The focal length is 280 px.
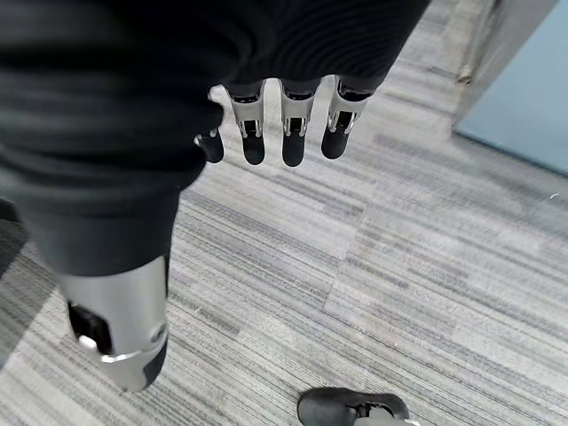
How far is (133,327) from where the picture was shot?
0.07 m

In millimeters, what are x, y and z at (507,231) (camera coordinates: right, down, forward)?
(459, 9, 547)

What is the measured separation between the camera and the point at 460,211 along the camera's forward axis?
0.57m

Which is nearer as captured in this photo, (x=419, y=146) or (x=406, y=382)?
(x=406, y=382)

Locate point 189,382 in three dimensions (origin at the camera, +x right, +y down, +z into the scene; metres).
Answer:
(-0.159, 0.304, 0.548)

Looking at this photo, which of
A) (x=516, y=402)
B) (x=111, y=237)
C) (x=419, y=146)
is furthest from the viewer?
(x=419, y=146)

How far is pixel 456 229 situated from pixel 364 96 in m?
0.55

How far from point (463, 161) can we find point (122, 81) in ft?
2.32

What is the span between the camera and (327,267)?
0.57 metres

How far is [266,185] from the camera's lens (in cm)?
64.1

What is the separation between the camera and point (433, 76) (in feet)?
2.18

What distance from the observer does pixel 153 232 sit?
0.238ft

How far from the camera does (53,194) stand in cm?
5.3

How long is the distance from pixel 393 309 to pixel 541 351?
0.25 m

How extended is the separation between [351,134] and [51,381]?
2.781 feet

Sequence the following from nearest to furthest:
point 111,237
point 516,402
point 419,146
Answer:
point 111,237 < point 516,402 < point 419,146

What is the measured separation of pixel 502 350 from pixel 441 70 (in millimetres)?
612

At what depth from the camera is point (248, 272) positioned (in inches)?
23.20

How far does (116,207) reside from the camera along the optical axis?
0.06 metres

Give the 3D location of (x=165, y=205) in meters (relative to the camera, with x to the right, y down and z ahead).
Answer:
(-0.028, -0.005, 0.073)

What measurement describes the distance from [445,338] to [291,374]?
11.33 inches

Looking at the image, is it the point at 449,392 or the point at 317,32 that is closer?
the point at 317,32

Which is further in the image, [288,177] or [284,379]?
[288,177]
